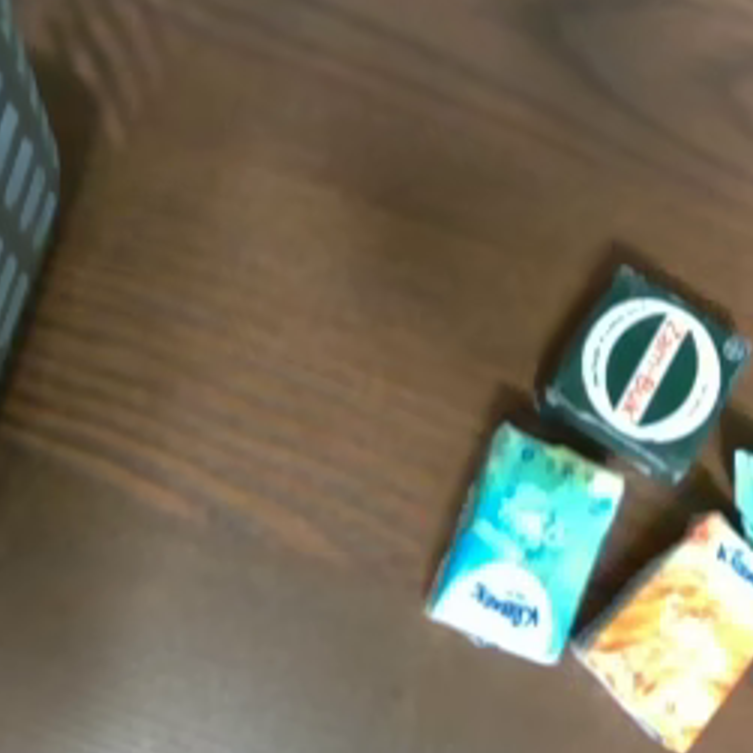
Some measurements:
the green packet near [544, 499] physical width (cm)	5
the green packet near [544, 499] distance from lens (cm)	36
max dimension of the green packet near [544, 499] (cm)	7
